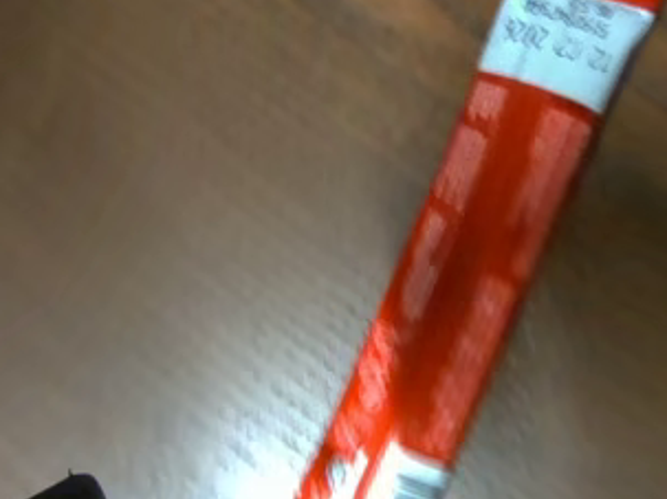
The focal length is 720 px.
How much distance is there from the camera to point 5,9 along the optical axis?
0.638ft

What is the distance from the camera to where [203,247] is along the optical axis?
0.179 metres

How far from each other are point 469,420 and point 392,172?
0.196 feet

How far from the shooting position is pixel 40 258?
19.1cm

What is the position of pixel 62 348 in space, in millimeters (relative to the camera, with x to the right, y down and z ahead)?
(-65, 25, 188)

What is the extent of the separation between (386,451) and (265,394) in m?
0.032

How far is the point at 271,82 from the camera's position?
175 millimetres

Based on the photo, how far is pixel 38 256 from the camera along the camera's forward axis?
19.1 cm

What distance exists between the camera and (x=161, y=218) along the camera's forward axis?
0.597 ft

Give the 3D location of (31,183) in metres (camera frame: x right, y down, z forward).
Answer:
(-0.073, -0.016, 0.192)

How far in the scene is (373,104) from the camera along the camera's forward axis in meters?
0.168

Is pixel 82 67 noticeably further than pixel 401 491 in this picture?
Yes

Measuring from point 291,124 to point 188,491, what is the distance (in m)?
0.092

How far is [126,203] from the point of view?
185mm

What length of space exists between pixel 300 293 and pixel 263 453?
3.9 centimetres

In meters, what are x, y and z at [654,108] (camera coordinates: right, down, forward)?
(0.071, -0.032, 0.151)

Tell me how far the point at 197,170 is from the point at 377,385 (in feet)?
0.221

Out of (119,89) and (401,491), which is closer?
(401,491)

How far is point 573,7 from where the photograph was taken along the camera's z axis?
147mm

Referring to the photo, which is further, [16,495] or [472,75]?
[16,495]
